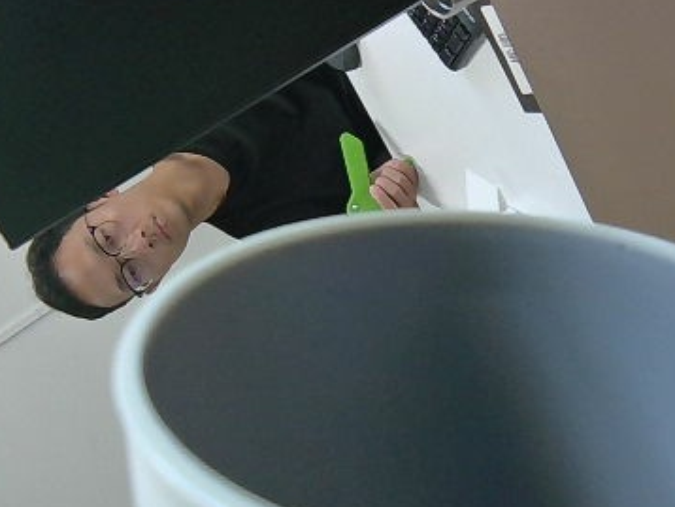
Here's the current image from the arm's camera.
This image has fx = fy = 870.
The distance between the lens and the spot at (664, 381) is 0.137 meters.
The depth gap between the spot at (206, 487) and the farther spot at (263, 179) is 1.349 meters.
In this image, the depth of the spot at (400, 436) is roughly 0.148 meters.
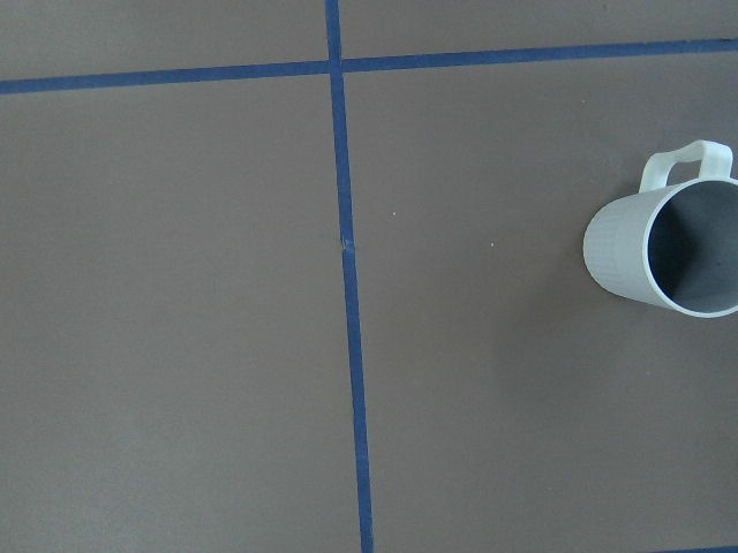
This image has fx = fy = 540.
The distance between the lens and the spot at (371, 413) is 0.417 meters.
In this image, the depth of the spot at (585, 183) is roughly 0.408 meters.
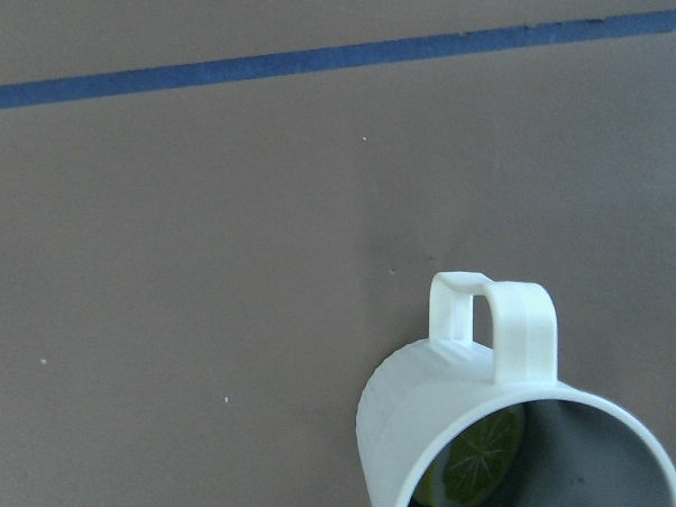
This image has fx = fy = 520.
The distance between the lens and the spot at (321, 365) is 0.229 meters.
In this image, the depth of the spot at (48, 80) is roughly 0.218 meters.
